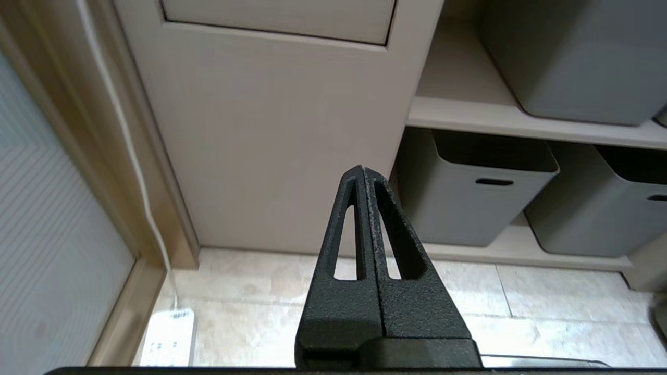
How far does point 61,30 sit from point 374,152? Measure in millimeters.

453

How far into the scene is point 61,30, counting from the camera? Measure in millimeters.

389

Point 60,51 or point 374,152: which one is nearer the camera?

point 60,51

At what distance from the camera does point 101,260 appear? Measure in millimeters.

577

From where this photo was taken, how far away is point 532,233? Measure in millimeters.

927

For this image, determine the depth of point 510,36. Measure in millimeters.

643

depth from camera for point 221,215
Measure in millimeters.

744

